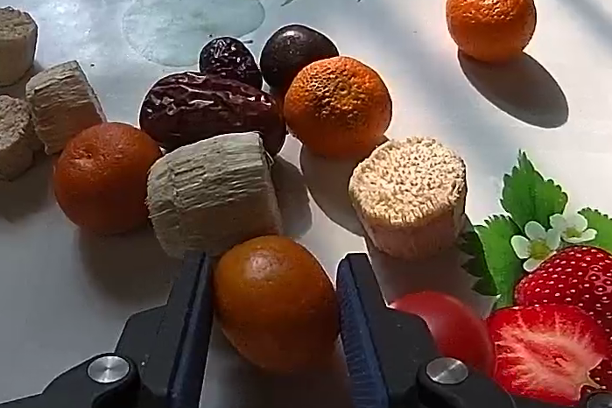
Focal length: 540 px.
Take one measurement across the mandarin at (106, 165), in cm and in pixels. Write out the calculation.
Real span ≈ 3.2 cm
Endpoints: (92, 232), (116, 123)
Span in the image = sqrt((116 - 92)^2 + (232 - 123)^2) = 112 px
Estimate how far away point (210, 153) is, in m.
0.131
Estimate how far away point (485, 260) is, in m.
0.140
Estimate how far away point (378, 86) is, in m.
0.155
